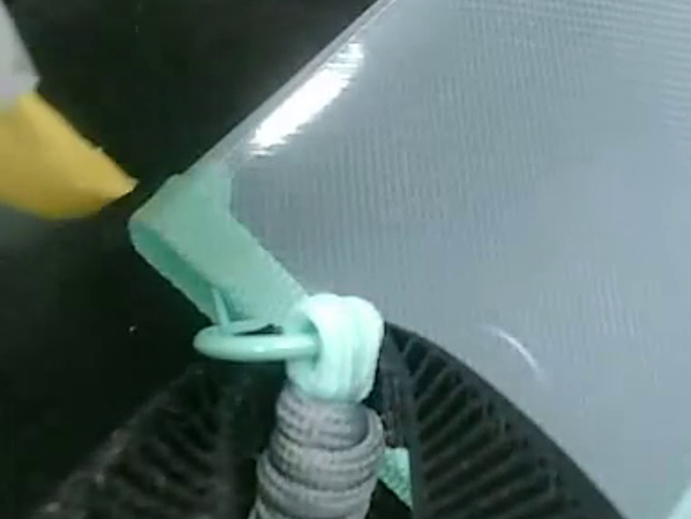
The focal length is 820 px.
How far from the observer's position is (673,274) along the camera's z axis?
16.5 cm

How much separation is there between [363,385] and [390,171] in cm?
7.1

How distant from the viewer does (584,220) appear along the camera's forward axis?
6.46 inches

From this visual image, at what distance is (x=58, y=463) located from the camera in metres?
0.168

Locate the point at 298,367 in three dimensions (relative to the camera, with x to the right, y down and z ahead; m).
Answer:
(-0.005, 0.013, 0.096)

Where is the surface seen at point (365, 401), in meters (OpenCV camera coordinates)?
(0.002, 0.017, 0.099)

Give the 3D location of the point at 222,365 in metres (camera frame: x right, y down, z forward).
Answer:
(-0.015, 0.013, 0.099)

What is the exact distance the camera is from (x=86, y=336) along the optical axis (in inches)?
6.76

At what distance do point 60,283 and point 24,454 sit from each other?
3.4 centimetres

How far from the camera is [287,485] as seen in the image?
96 mm

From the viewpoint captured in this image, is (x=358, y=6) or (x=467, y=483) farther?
(x=358, y=6)

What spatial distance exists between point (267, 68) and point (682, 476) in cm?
12.0

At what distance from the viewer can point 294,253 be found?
151 millimetres

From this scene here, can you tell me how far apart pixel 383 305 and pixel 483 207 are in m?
0.028

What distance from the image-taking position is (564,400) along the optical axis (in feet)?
0.518

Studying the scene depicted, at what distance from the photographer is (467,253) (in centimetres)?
16.0

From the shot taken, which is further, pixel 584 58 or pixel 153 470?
pixel 584 58

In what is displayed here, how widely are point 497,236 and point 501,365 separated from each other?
2.5cm

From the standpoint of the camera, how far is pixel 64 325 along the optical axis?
0.172 meters

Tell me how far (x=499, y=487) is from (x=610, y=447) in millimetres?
81

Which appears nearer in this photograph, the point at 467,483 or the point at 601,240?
the point at 467,483
